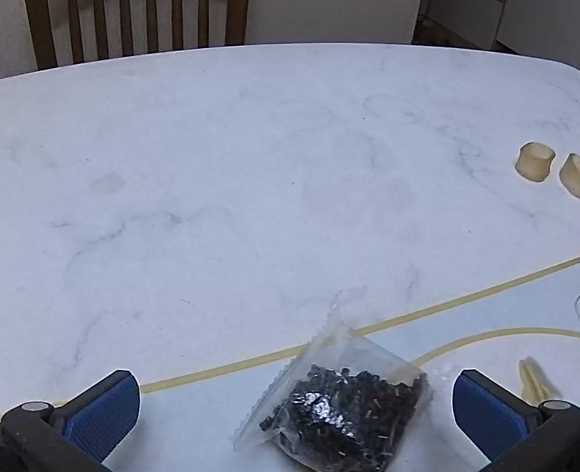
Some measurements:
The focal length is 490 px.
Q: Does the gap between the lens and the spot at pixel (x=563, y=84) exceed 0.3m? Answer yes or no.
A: Yes
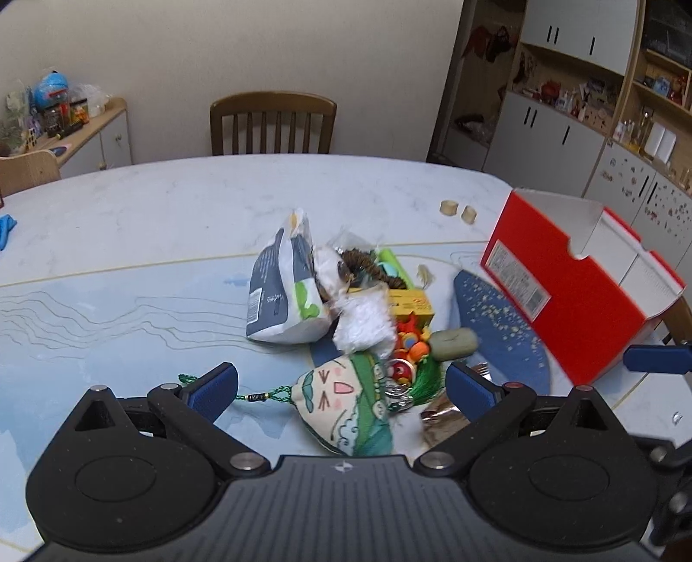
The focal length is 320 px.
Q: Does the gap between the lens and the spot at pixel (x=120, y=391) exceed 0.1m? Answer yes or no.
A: Yes
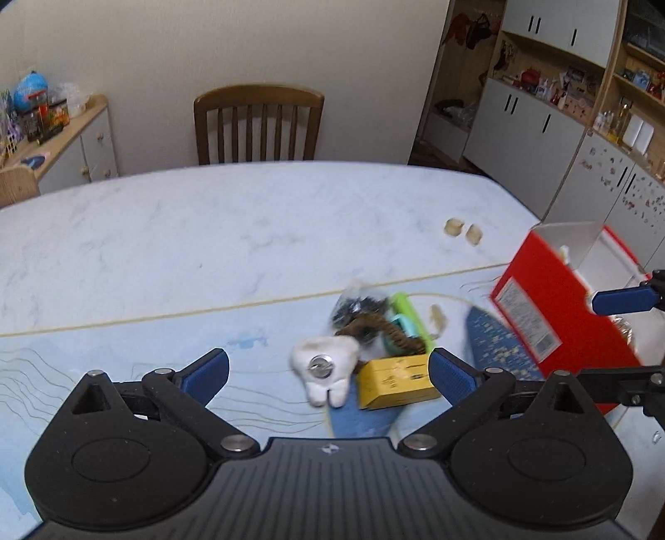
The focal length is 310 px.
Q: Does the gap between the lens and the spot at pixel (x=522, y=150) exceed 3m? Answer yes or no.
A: No
